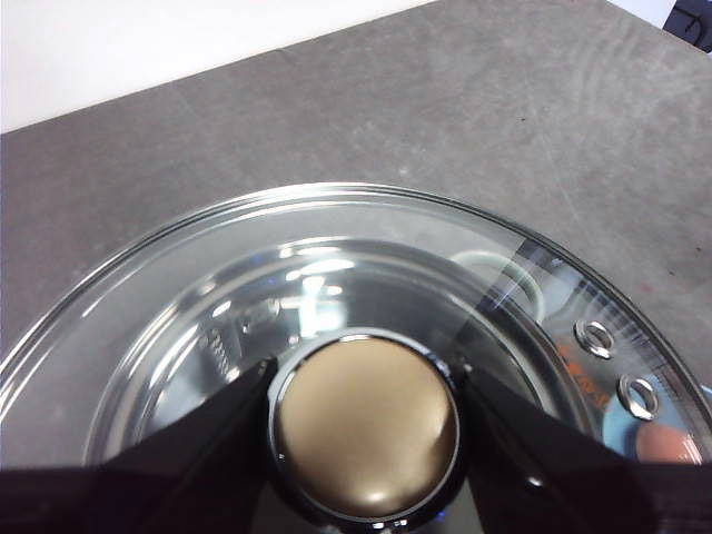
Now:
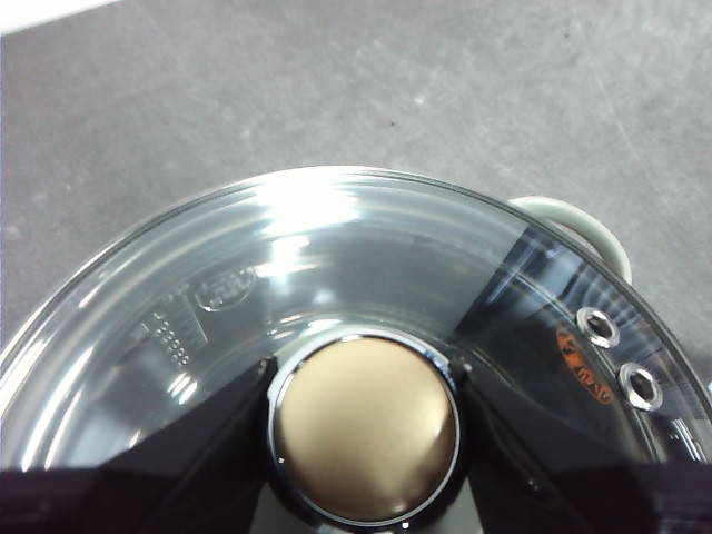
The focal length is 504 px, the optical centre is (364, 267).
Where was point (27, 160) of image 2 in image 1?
[87, 217]
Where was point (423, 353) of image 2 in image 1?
moved
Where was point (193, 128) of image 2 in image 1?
[221, 192]
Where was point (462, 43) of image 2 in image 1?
[438, 125]
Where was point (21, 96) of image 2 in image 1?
[80, 164]
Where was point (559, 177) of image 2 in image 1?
hidden
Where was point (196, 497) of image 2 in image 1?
on the gripper
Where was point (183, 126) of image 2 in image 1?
[213, 191]
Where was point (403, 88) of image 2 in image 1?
[390, 161]
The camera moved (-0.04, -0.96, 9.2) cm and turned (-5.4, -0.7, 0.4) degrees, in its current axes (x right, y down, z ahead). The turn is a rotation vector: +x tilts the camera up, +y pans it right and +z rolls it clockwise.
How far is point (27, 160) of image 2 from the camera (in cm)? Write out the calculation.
Match in image 1: (87, 217)
Lens distortion: small
With the camera's turn undone = (87, 217) rotated by (5.4, 0.7, -0.4) degrees = (91, 171)
Disparity in x = 91 − 27 = 64 px
Pixels from centre = 91 − 364 = -273 px
Depth = (focal length × move right − pixels from centre × move ahead) ÷ disparity = (504 × (-0.04) − (-273) × 9.2) ÷ 64 = (-20.16 − (-2511.6)) ÷ 64 = 2491.44 ÷ 64 = 38.9 cm
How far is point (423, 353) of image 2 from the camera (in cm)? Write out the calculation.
Match in image 1: it moved, so can't triangulate
Depth by eye ≈ 11.0 cm
